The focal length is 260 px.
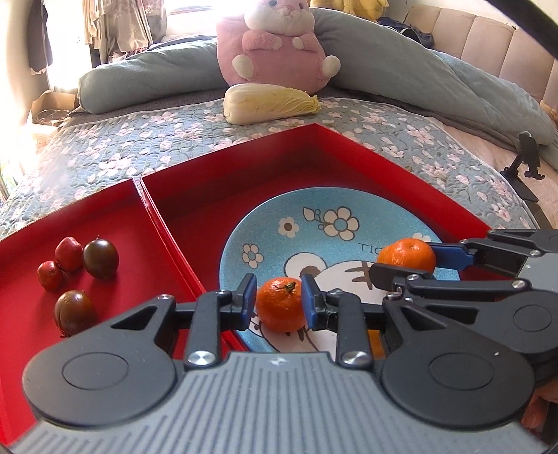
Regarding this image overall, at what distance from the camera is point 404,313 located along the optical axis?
0.085 meters

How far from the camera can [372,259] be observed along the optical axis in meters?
0.238

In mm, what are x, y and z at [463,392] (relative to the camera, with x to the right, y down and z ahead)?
(42, 39, 39)

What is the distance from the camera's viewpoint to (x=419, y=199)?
250 mm

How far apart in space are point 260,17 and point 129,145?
44.2 centimetres

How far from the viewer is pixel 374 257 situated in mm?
240

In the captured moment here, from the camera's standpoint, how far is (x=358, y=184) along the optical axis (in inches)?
12.13

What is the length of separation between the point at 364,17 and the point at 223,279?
1906mm

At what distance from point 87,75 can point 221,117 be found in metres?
0.496

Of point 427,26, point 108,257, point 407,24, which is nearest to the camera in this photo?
point 108,257

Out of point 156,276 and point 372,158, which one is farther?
point 372,158

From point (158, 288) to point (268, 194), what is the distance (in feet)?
0.542

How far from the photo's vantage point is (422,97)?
0.642 m

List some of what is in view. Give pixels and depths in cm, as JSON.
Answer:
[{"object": "blue cartoon plate", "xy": [314, 224], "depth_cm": 26.6}, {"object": "flowered quilt", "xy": [140, 140], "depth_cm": 43.3}]

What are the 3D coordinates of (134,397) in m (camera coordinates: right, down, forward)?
(-0.033, 0.040, 0.041)

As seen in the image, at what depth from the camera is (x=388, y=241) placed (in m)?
0.251

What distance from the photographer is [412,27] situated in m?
1.327

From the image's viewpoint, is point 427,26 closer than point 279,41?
No
